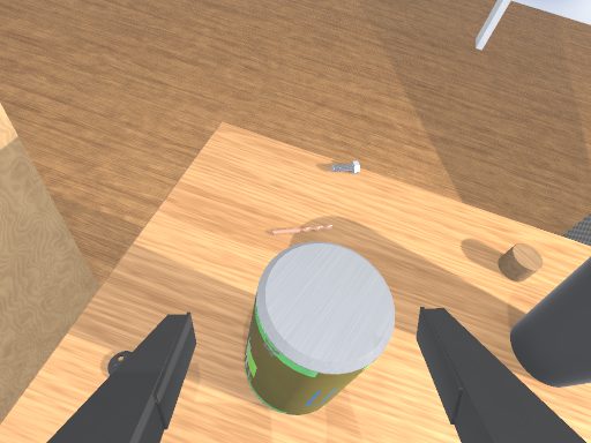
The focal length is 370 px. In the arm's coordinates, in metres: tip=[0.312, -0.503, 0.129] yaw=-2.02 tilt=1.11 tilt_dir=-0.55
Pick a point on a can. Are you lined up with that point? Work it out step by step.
Can: at (315, 325)
Going straight down, the gripper lands at: (264, 406)
Offset right in the image ~ 0.013 m
Offset up in the image ~ 0.015 m
Image right, in the arm's axes = (cos(yaw), sin(yaw)) = (cos(-2.02), sin(-2.02)) = (-0.434, -0.901)
Image up, in the arm's axes = (-sin(yaw), cos(yaw)) = (0.901, -0.434)
Move = offset right * image right + offset up * image up = 0.013 * (-0.434, -0.901) + 0.015 * (0.901, -0.434) = (0.008, -0.018) m
Target = tip + move = (0.312, -0.503) + (0.008, -0.018) = (0.320, -0.521) m
Length of the move = sqrt(0.008**2 + (-0.018)**2) = 0.01970 m
Lined up (within 0.02 m)? 0.01970 < 0.02, so yes
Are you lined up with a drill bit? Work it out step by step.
Drill bit: at (300, 230)
Going straight down, the gripper lands at: (264, 406)
Offset right in the image ~ 0.027 m
Offset up in the image ~ 0.152 m
Image right, in the arm's axes = (cos(yaw), sin(yaw)) = (cos(-2.02), sin(-2.02)) = (-0.434, -0.901)
Image up, in the arm's axes = (-sin(yaw), cos(yaw)) = (0.901, -0.434)
Move = offset right * image right + offset up * image up = 0.027 * (-0.434, -0.901) + 0.152 * (0.901, -0.434) = (0.125, -0.090) m
Target = tip + move = (0.312, -0.503) + (0.125, -0.090) = (0.437, -0.593) m
Length of the move = sqrt(0.125**2 + (-0.090)**2) = 0.154 m
Lined up (within 0.02 m)? 0.154 >= 0.02, so no
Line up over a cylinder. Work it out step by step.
Cylinder: at (520, 262)
Going straight down, the gripper lands at: (264, 406)
Offset right in the image ~ 0.229 m
Offset up in the image ~ 0.123 m
Image right, in the arm's axes = (cos(yaw), sin(yaw)) = (cos(-2.02), sin(-2.02)) = (-0.434, -0.901)
Image up, in the arm's axes = (-sin(yaw), cos(yaw)) = (0.901, -0.434)
Move = offset right * image right + offset up * image up = 0.229 * (-0.434, -0.901) + 0.123 * (0.901, -0.434) = (0.011, -0.260) m
Target = tip + move = (0.312, -0.503) + (0.011, -0.260) = (0.323, -0.763) m
Length of the move = sqrt(0.011**2 + (-0.260)**2) = 0.260 m
Lined up to begin with (within 0.02 m)? 0.260 >= 0.02, so no
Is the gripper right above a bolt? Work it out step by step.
Bolt: at (346, 167)
Going straight down, the gripper lands at: (264, 406)
Offset right in the image ~ 0.079 m
Offset up in the image ~ 0.238 m
Image right, in the arm's axes = (cos(yaw), sin(yaw)) = (cos(-2.02), sin(-2.02)) = (-0.434, -0.901)
Image up, in the arm's axes = (-sin(yaw), cos(yaw)) = (0.901, -0.434)
Move = offset right * image right + offset up * image up = 0.079 * (-0.434, -0.901) + 0.238 * (0.901, -0.434) = (0.180, -0.174) m
Target = tip + move = (0.312, -0.503) + (0.180, -0.174) = (0.492, -0.677) m
Length of the move = sqrt(0.180**2 + (-0.174)**2) = 0.250 m
Lined up (within 0.02 m)? 0.250 >= 0.02, so no
